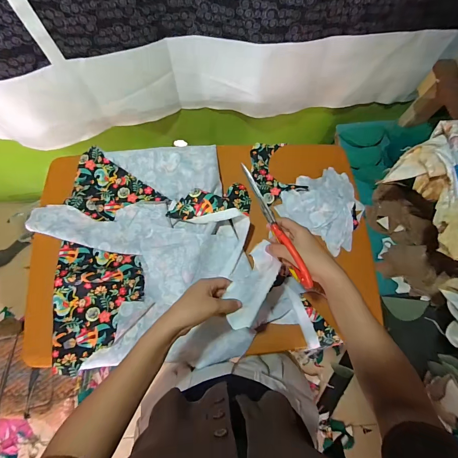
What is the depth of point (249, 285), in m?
0.434
